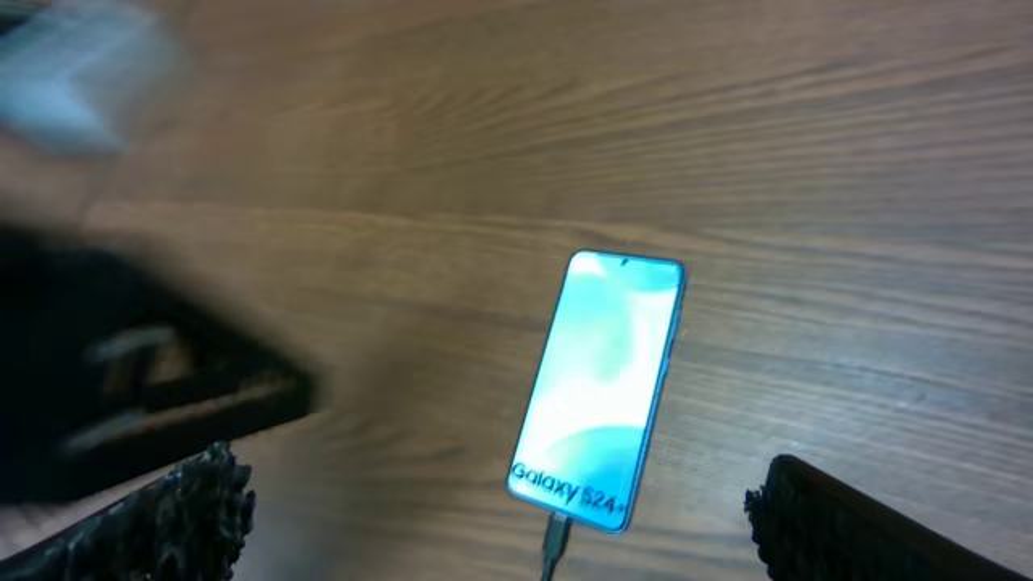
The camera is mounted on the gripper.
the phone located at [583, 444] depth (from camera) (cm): 29.9
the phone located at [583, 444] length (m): 0.156
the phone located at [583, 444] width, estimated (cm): 7.4
